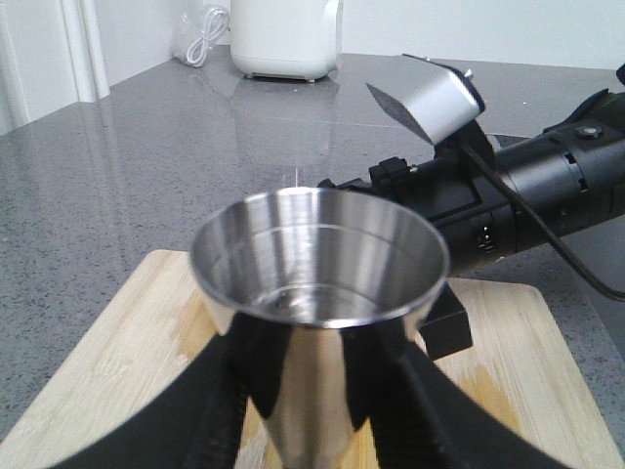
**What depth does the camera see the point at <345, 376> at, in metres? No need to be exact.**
0.08

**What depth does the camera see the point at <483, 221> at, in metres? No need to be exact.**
0.24

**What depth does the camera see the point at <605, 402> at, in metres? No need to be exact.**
0.27

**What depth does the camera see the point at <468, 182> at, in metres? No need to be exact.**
0.24

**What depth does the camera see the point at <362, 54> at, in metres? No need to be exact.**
1.18

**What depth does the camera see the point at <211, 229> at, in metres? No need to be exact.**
0.10

